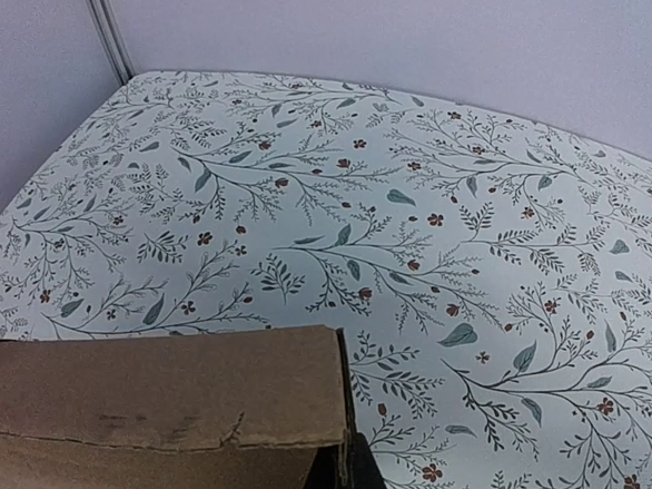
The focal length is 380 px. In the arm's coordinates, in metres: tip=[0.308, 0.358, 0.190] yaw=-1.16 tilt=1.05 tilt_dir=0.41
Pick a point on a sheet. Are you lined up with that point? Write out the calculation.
Sheet: at (499, 260)
Going straight down, the gripper lands at: (344, 472)
Offset right in the image ≈ 0.153 m
Offset up in the image ≈ 0.178 m
Image right, in the arm's axes = (cos(yaw), sin(yaw)) = (cos(-1.16), sin(-1.16)) = (0.399, -0.917)
Image up, in the arm's axes = (-sin(yaw), cos(yaw)) = (0.917, 0.399)
Move = offset right × image right + offset up × image up = 0.153 × (0.399, -0.917) + 0.178 × (0.917, 0.399) = (0.224, -0.069) m
Goal = tip + move = (0.308, 0.358) + (0.224, -0.069) = (0.532, 0.289) m
Distance to move = √(0.224² + (-0.069)²) = 0.234 m
Lined up (within 0.02 m)? 0.234 ≥ 0.02, so no
